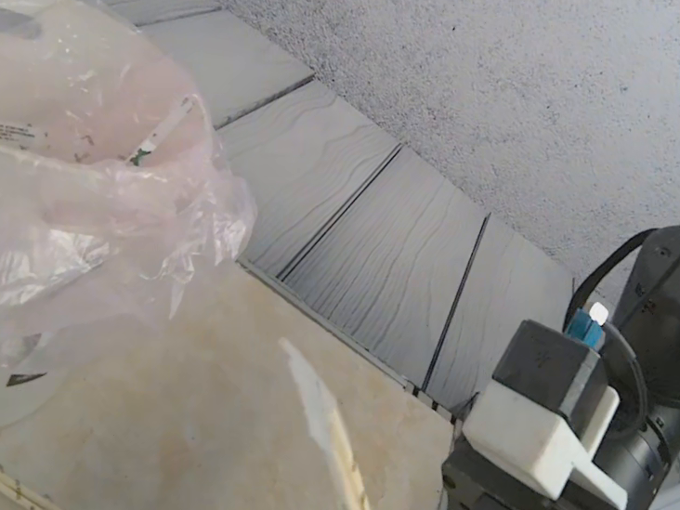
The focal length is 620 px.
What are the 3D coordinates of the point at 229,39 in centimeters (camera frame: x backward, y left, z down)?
(-71.0, 12.1, -23.0)

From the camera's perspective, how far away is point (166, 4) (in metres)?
0.71

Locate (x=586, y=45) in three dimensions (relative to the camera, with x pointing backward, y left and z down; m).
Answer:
(-0.606, -0.257, -0.201)

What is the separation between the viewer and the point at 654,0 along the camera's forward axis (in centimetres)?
57.0

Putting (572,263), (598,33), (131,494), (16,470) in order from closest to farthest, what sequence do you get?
(16,470), (131,494), (598,33), (572,263)

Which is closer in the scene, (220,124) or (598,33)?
(598,33)

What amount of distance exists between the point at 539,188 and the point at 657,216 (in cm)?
13.0

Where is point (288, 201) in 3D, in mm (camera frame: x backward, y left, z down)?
(-769, 57, -62)

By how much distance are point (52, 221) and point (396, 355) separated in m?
0.54

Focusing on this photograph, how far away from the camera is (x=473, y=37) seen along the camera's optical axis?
63.9 cm

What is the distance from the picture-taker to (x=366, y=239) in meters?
0.76

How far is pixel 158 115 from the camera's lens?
16.94 inches

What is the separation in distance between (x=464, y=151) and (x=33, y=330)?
483 millimetres

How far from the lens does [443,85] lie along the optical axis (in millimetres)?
670

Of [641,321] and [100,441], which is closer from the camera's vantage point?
[641,321]

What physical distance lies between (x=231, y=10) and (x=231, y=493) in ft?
1.56

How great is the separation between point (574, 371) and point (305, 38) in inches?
22.49

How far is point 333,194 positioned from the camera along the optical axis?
749mm

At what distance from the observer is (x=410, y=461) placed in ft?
2.22

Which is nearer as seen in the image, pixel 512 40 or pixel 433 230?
pixel 512 40

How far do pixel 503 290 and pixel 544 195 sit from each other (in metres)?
0.12

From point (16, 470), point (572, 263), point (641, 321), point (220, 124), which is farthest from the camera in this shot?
point (220, 124)

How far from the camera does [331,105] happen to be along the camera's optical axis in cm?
70.6
